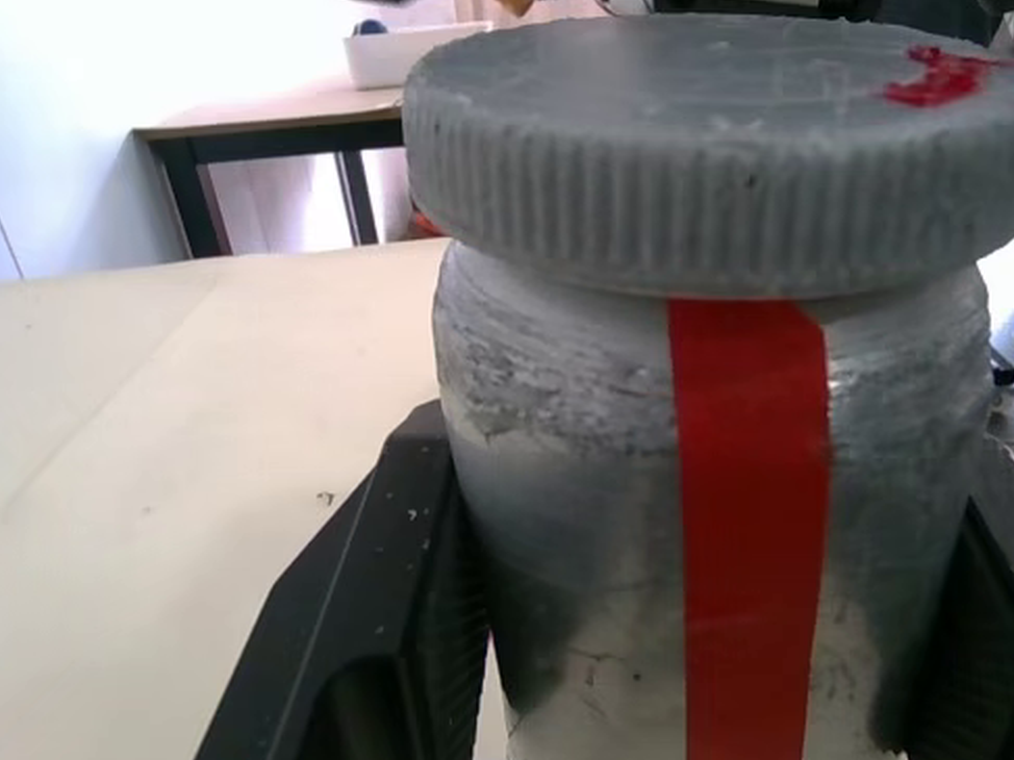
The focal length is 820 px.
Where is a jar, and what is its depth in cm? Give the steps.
Location: (721, 544)
Opposite edges: (450, 437), (977, 437)
Size in the image = 977 − 450 = 527 px
Physical size ≈ 4.1 cm
Depth = focal length × physical size ÷ size in the image = 820 × 4.1 ÷ 527 = 6.4 cm
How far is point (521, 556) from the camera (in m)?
0.066
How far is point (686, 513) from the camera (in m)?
0.058
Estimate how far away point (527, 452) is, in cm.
6.1
